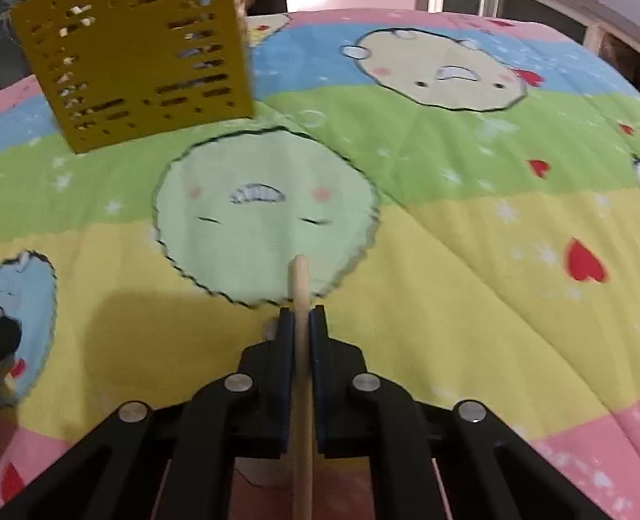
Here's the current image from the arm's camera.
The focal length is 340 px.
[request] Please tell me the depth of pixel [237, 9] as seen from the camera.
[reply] Maybe 0.154 m.
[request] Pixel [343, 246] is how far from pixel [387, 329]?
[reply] 0.042 m or so.
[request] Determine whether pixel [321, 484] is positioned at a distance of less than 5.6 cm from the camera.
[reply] nope
